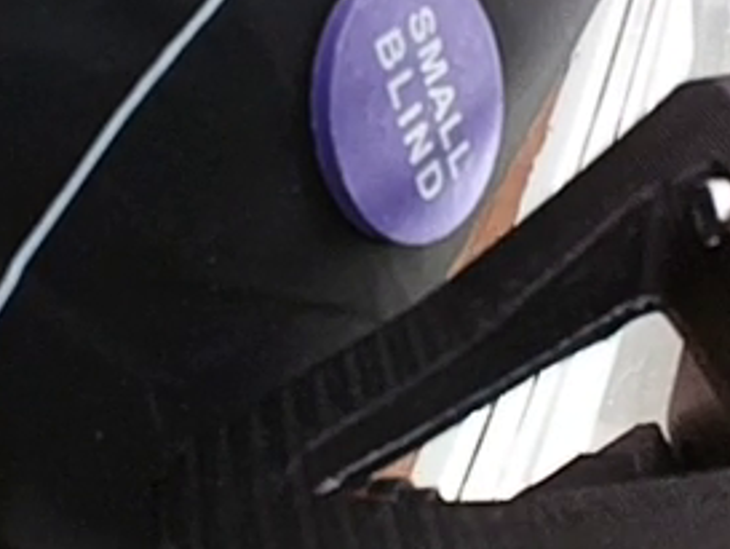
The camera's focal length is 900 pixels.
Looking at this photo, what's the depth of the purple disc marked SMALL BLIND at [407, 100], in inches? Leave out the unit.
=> 5.6
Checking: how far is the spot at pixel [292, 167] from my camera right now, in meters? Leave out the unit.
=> 0.129
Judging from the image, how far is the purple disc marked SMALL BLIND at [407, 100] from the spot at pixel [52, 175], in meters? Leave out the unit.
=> 0.070
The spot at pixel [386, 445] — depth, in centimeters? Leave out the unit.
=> 9.7
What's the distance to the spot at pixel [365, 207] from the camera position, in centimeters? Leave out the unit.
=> 14.0
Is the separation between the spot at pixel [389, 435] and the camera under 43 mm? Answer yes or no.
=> no
